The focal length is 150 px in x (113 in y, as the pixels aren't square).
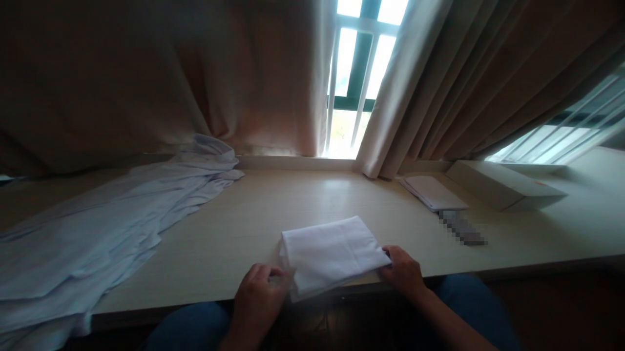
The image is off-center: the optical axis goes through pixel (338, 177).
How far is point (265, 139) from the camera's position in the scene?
73.2 centimetres

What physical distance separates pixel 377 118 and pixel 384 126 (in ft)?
0.19

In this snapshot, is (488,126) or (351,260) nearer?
(351,260)

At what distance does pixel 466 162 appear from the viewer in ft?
2.68

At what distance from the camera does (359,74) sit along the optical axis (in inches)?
23.98

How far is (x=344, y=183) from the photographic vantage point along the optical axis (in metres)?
0.79

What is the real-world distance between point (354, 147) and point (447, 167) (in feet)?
1.89

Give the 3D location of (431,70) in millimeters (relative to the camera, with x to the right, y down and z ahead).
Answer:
(276, -419, 457)

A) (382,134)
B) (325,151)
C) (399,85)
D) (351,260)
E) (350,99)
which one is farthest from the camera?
(325,151)

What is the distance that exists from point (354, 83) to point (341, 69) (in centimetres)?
74.9

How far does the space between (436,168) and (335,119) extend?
0.69 metres

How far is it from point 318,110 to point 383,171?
0.45 meters

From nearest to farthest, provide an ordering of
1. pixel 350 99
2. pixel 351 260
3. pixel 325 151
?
1. pixel 351 260
2. pixel 350 99
3. pixel 325 151

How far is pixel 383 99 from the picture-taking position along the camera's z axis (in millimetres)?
562

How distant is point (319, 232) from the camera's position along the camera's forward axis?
42.2cm

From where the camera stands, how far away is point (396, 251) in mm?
379

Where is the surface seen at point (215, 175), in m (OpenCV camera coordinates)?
(-0.486, -0.004, 0.610)

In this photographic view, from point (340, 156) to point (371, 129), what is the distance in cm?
25.5

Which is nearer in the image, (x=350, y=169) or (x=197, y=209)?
(x=197, y=209)

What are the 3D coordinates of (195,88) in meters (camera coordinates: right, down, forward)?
(-0.475, -0.389, 0.513)

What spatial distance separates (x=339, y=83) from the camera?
123.2 cm

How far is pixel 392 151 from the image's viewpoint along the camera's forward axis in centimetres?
65.2

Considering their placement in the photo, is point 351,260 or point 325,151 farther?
point 325,151
